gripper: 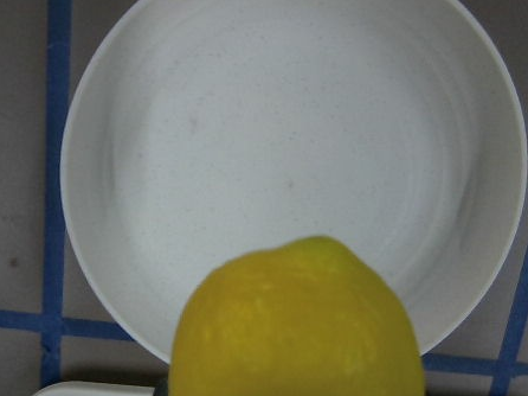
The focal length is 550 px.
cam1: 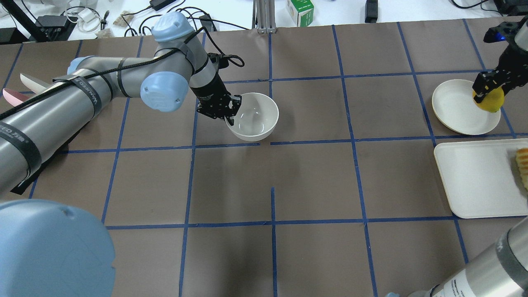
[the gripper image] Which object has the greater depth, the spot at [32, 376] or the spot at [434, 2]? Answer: the spot at [32, 376]
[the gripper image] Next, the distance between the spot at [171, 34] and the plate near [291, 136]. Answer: 0.069 meters
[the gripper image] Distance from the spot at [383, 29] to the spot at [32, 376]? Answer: 0.242 meters
